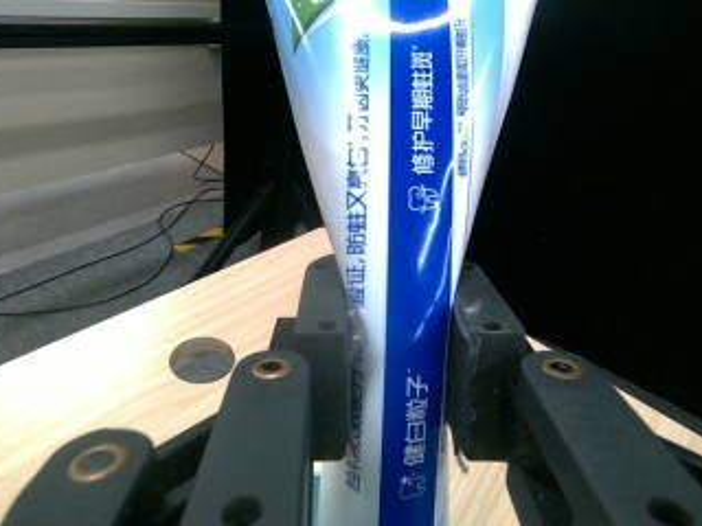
### Is the spot at column 14, row 36 less than 40 cm away from where the picture was taken?
[1] No [2] Yes
[1]

### Is the toothpaste tube @ column 402, row 220 less than 17 cm away from where the picture was taken?
[1] Yes [2] No
[1]

### Is the spot at column 586, row 224 less than 180 cm away from where the picture was taken?
[1] No [2] Yes
[2]

### Is the spot at column 286, row 413 less than 3 cm away from where the picture was taken?
[1] Yes [2] No
[2]

### Is the spot at column 34, row 314 less than 50 cm away from where the picture was taken?
[1] Yes [2] No
[2]

### Is the spot at column 341, row 220 less than 4 cm away from where the picture was taken?
[1] No [2] Yes
[1]

